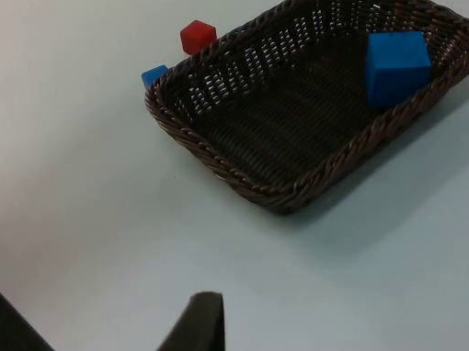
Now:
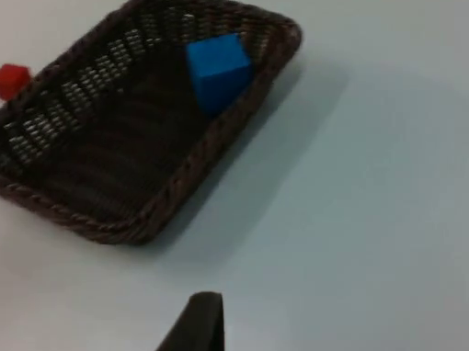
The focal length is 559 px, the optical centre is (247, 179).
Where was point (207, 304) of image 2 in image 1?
on the gripper
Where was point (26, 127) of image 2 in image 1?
[204, 81]
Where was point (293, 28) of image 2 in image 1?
out of view
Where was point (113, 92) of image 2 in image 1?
[286, 66]
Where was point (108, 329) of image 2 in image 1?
[236, 282]
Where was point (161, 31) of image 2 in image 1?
[345, 17]
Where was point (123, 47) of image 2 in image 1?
[305, 25]
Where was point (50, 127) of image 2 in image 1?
[224, 86]
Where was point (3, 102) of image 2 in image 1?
[187, 55]
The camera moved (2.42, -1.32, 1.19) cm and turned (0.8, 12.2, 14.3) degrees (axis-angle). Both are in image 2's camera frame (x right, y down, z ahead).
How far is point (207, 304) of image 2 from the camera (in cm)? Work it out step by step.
In image 1: it moves with the camera, so can't triangulate
Estimated depth ≈ 10.8 cm
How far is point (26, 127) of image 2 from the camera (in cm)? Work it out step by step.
In image 1: (204, 81)
Lens distortion: small
Without the rotation = (204, 81) rotated by (-0.8, -12.2, -14.3) degrees = (58, 114)
Disparity in x = 58 − 26 = 32 px
Pixels from centre = 58 − 247 = -189 px
Depth = (focal length × move right − pixels from centre × move ahead) ÷ disparity = (559 × 2.42 − (-189) × 1.19) ÷ 32 = (1352.78 − (-224.91)) ÷ 32 = 1577.69 ÷ 32 = 49.3 cm
